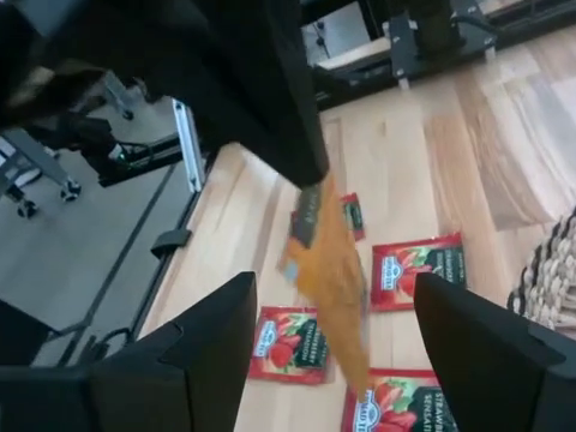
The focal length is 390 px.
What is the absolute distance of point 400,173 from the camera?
1.336ft

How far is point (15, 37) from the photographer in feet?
0.401

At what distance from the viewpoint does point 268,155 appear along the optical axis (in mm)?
115

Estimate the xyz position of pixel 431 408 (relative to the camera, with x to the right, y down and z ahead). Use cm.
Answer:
(8.9, 12.0, 23.8)

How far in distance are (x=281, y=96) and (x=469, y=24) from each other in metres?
0.499

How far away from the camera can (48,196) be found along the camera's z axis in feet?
11.964

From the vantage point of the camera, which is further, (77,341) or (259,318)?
(77,341)

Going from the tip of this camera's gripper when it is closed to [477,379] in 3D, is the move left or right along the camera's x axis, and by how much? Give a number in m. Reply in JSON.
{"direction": "right", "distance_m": 0.024}

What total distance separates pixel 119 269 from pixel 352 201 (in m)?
2.100

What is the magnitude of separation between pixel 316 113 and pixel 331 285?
0.051 meters

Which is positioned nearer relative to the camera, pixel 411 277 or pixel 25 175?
pixel 411 277

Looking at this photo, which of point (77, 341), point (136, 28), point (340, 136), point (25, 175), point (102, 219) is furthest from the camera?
point (25, 175)

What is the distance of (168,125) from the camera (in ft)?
10.806

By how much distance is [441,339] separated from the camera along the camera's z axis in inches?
3.52

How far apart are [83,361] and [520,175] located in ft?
1.419

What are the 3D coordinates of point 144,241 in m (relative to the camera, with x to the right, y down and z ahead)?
(-0.837, 0.151, 2.304)

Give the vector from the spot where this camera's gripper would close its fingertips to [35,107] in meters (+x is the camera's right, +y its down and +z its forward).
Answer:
(-0.107, -0.059, 0.037)

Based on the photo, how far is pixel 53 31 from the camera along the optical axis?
9.6 cm

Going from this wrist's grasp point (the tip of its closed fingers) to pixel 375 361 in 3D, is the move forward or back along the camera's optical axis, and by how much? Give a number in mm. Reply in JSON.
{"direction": "forward", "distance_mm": 173}

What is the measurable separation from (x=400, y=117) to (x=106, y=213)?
9.061ft

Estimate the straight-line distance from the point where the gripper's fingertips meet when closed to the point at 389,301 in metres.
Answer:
0.212

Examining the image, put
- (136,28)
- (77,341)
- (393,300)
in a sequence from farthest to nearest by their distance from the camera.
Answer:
(77,341), (393,300), (136,28)

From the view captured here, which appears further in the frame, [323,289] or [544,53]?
[544,53]

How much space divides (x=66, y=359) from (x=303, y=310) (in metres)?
1.952

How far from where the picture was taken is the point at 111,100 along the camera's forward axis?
406.7 centimetres

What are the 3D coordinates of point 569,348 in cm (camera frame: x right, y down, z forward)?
(4.7, 2.2, 6.3)

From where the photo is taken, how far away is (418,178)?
15.33 inches
